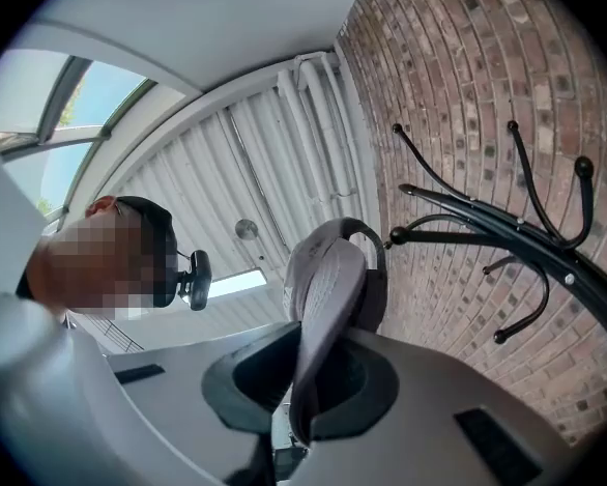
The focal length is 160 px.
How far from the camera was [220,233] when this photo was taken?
5.508 feet

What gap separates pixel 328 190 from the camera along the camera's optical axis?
3.793 ft

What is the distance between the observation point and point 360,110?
89.2cm

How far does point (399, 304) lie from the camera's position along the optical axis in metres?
1.357

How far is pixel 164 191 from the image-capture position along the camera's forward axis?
1368 millimetres

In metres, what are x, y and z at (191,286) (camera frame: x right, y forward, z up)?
(-0.225, 0.270, -0.087)

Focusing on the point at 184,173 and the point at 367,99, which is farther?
the point at 184,173

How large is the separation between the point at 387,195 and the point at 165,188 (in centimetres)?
218.6

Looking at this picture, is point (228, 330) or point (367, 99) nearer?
point (367, 99)

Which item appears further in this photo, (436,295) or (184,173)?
(184,173)

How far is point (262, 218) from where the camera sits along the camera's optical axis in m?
1.634

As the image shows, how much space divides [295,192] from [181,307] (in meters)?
2.614

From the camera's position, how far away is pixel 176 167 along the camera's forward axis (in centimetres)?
127.0

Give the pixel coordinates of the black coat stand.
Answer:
(495, 243)

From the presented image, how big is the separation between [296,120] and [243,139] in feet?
2.012

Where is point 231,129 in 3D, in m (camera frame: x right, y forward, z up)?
(-0.660, 1.174, 1.038)

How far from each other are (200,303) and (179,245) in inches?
78.36

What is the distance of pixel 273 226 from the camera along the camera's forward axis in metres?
1.687

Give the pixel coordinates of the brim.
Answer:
(324, 293)
